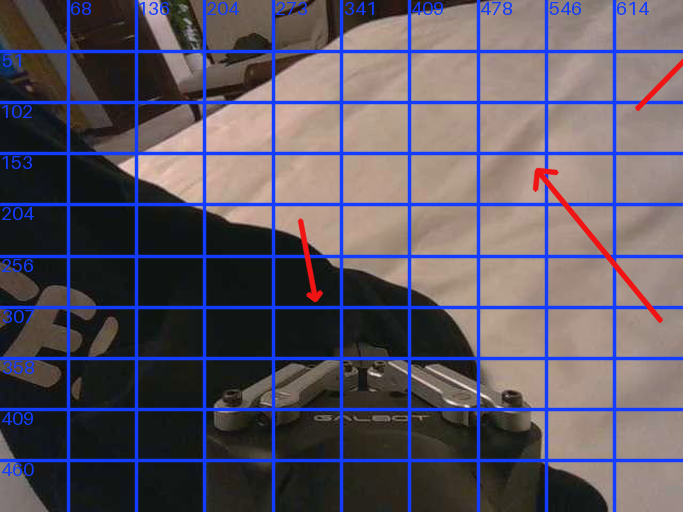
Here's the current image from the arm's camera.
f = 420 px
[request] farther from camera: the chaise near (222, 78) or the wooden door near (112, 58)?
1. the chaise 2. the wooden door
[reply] 2.
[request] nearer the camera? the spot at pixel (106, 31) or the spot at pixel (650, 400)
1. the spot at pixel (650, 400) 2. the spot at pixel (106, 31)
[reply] 1.
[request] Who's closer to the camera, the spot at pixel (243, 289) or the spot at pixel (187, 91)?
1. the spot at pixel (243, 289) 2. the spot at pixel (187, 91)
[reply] 1.
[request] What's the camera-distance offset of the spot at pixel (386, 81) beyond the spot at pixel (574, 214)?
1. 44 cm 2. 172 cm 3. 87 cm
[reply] 1.
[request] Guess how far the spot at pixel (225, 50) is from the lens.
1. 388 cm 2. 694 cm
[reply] 1.
